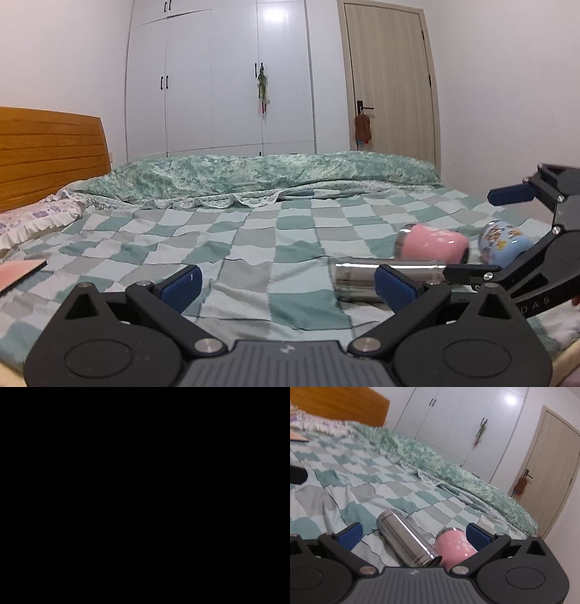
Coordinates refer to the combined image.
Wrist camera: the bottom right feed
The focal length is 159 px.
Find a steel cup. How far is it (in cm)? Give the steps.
Position in the image: (406, 541)
Endpoints: (394, 553), (418, 531)
Size in pixels = √((418 - 394)² + (553 - 531)²) = 33 px
Physical size ≈ 6.1 cm
Depth = focal length × physical size / size in pixels = 159 × 6.1 / 33 = 29.4 cm
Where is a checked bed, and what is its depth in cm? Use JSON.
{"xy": [363, 482], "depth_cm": 53.8}
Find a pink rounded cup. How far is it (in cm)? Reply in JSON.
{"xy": [454, 542], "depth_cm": 29.8}
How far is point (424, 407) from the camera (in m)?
2.290
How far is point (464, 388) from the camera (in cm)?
198.9
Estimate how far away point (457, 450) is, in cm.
213.0
